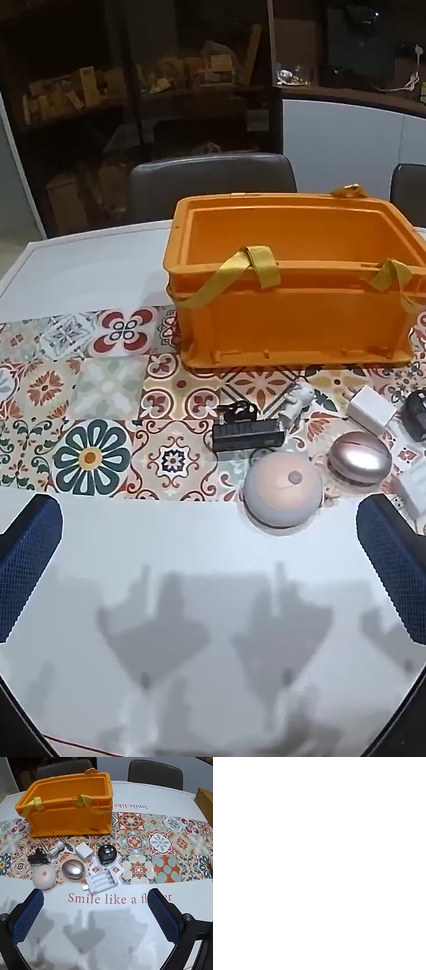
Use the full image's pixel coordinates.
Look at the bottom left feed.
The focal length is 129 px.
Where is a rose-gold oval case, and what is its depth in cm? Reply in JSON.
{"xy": [73, 871], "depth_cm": 32.3}
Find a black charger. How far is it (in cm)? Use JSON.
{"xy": [39, 859], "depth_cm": 35.1}
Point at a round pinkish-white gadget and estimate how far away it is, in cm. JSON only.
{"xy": [44, 878], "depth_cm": 31.1}
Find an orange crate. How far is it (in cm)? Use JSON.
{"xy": [70, 822], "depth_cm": 38.6}
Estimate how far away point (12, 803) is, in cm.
62.0
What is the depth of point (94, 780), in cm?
41.6
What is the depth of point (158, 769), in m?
0.577
